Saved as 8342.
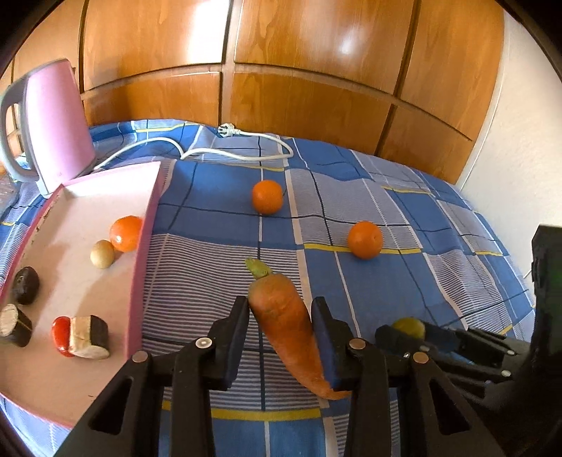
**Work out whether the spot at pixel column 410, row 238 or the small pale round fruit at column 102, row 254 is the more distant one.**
The spot at pixel column 410, row 238

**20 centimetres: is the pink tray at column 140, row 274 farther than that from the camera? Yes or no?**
No

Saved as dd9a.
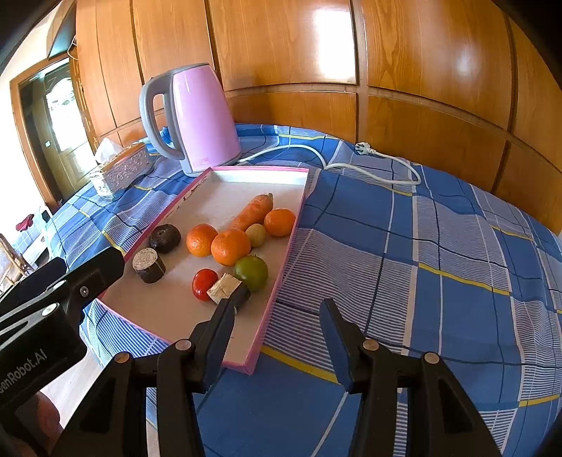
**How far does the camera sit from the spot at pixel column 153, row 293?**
Approximately 21.1 centimetres

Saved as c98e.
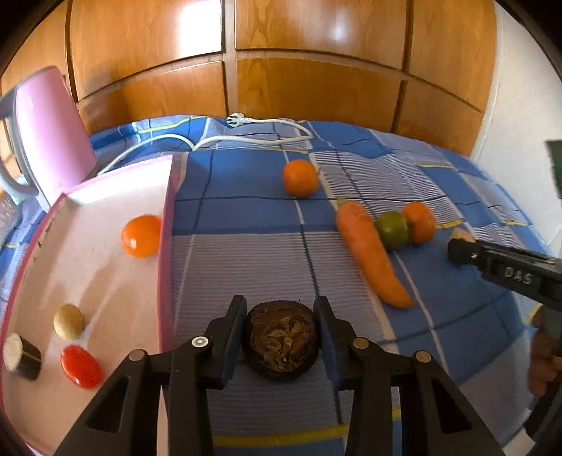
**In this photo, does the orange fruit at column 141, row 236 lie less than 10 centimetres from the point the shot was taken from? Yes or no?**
No

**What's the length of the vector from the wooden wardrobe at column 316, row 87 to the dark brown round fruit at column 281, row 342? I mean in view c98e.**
Approximately 45.1 centimetres

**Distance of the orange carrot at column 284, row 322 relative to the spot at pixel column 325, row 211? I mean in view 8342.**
Approximately 19.1 centimetres

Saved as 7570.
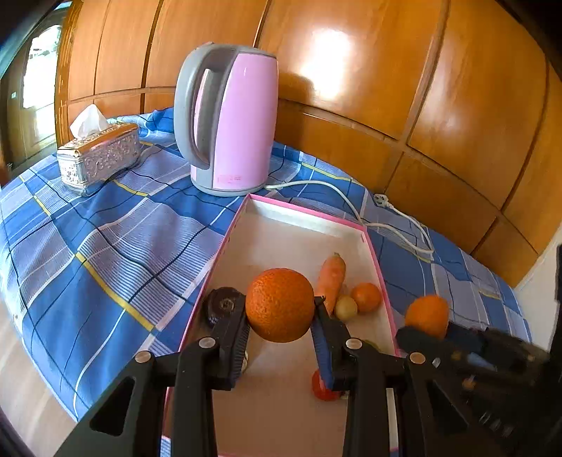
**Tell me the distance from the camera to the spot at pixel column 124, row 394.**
Approximately 4.6 centimetres

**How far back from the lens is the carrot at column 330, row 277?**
Approximately 22.2 centimetres

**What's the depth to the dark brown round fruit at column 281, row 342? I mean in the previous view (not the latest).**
Approximately 9.3 centimetres

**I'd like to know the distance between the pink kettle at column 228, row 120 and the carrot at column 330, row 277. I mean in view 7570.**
Approximately 24.3 centimetres

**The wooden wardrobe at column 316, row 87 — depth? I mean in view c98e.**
Approximately 34.9 centimetres

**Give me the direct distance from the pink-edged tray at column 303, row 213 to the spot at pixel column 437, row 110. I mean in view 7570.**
Approximately 40.4 centimetres

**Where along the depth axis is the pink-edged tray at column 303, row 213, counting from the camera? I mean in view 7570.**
Approximately 30.5 centimetres

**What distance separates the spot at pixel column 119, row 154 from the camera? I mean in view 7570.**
Approximately 31.1 centimetres

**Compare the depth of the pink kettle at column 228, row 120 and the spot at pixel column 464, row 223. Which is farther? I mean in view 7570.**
The spot at pixel column 464, row 223

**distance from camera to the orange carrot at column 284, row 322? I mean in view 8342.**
Approximately 10.4 centimetres

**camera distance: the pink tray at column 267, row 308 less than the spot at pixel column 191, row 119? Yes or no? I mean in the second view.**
Yes

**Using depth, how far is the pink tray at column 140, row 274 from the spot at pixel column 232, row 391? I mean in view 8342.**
Approximately 11.1 centimetres

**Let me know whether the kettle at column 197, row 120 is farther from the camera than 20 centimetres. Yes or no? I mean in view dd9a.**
Yes

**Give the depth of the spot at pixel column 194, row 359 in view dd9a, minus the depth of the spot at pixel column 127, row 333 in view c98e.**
-3.7 centimetres

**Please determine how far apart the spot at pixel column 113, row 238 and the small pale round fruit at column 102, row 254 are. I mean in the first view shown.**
Approximately 1.7 centimetres

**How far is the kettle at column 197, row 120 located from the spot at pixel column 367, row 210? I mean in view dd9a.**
Approximately 34.3 centimetres

